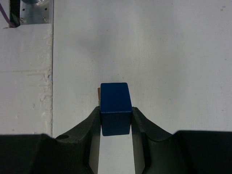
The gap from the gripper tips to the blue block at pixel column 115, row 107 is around 1.8 centimeters.
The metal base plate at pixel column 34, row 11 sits 39.4 centimeters from the gripper's fingertips.
